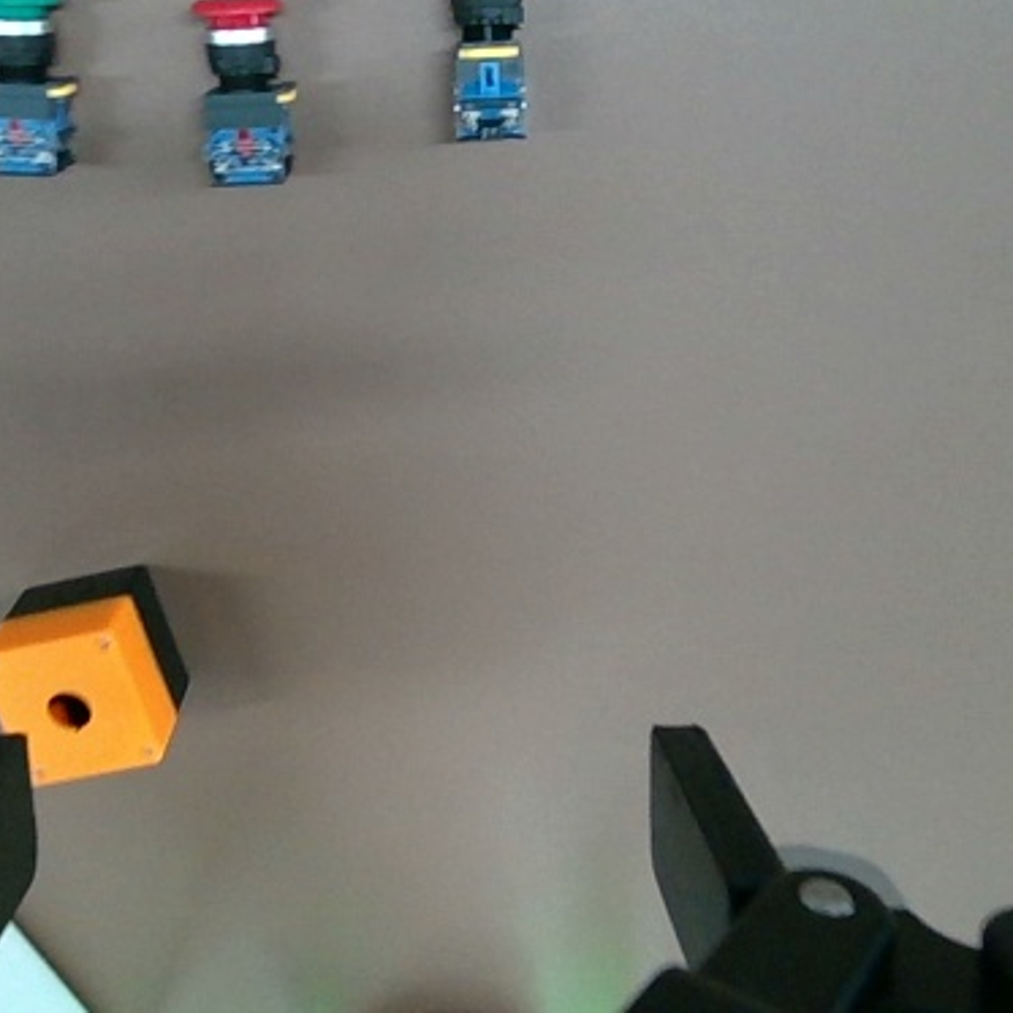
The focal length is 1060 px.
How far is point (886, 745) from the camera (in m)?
0.578
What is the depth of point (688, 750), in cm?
13.6
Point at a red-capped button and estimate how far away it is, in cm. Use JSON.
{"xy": [226, 9], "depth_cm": 43.2}
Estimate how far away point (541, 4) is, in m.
0.456
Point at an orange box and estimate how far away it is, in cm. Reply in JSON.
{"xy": [82, 672], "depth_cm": 50.2}
